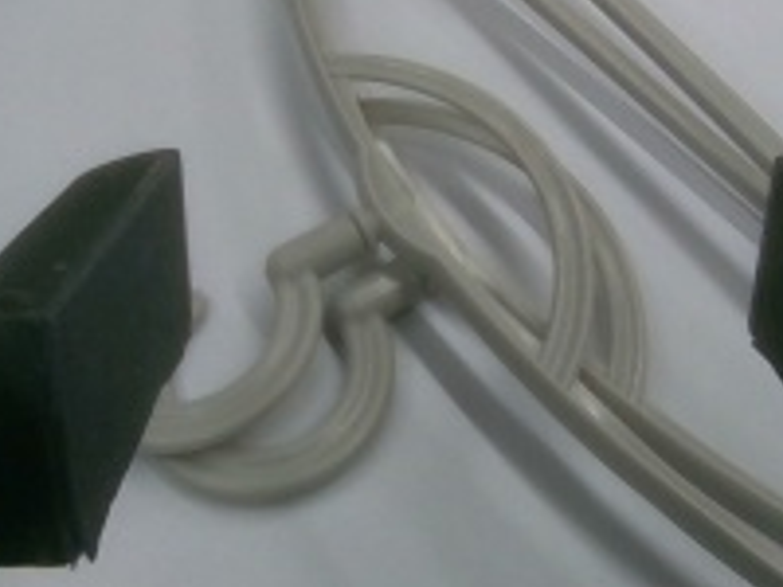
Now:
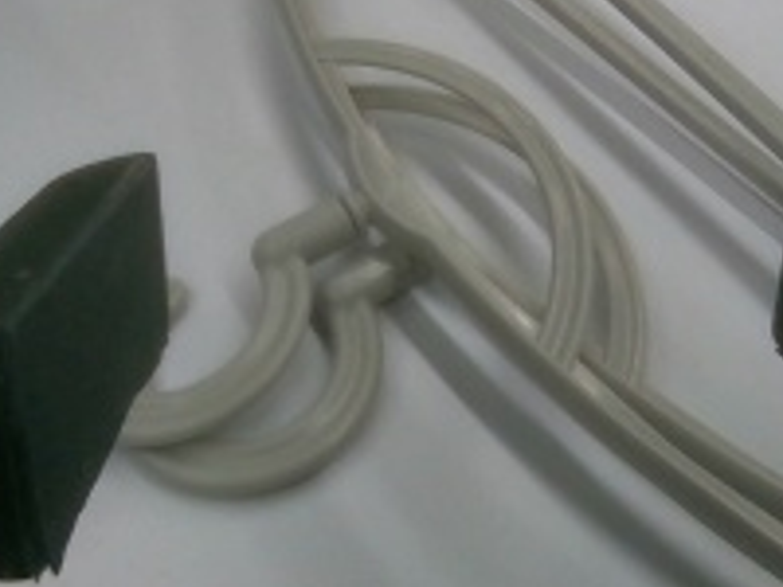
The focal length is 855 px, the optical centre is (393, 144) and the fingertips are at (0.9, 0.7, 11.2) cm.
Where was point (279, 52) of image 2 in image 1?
[291, 62]
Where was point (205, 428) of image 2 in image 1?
[223, 437]
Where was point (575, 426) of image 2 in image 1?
[572, 440]
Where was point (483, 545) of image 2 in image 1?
[488, 555]
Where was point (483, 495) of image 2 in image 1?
[488, 506]
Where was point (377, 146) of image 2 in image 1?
[388, 163]
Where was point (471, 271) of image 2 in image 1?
[476, 288]
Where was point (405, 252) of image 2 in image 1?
[413, 269]
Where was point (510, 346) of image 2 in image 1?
[512, 361]
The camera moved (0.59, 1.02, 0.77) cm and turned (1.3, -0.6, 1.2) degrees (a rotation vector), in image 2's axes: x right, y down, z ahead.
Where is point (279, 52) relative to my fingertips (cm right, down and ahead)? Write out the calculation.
Same point in image 1: (291, 62)
Lens distortion: small
With the camera's turn undone = (291, 62) rotated by (-1.3, 0.6, -1.2) degrees = (299, 84)
Shift in y = 84 − 52 = 32 px
Pixels from centre = 84 − 144 = -60 px
Depth = (focal length × move down − pixels from centre × move ahead) / shift = (855 × 1.02 − (-60) × 0.77) / 32 = (872.1 − (-46.2)) / 32 = 918.3 / 32 = 28.7 cm
Right of the camera = (x − centre x) × depth / focal length = (279 − 393) × 28.7 / 855 = -3.8 cm
Down from the camera = (y − centre y) × depth / focal length = (52 − 144) × 28.7 / 855 = -3.1 cm
Offset = (right, down, depth) − fingertips = (-3.8, -3.1, 28.7) − (0.9, 0.7, 11.2) = (-4.7, -3.8, 17.5) cm
Between the fingers? no
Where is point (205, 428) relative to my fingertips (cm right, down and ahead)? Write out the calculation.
Same point in image 1: (223, 437)
Lens distortion: small
With the camera's turn undone = (223, 437) rotated by (-1.3, 0.6, -1.2) degrees = (237, 462)
Shift in y = 462 − 428 = 34 px
Pixels from centre = 462 − 144 = 318 px
Depth = (focal length × move down − pixels from centre × move ahead) / shift = (855 × 1.02 − 318 × 0.77) / 34 = (872.1 − 244.86) / 34 = 627.24 / 34 = 18.4 cm
Right of the camera = (x − centre x) × depth / focal length = (205 − 393) × 18.4 / 855 = -4.0 cm
Down from the camera = (y − centre y) × depth / focal length = (428 − 144) × 18.4 / 855 = 6.1 cm
Offset = (right, down, depth) − fingertips = (-4.0, 6.1, 18.4) − (0.9, 0.7, 11.2) = (-4.9, 5.4, 7.2) cm
Between the fingers? no
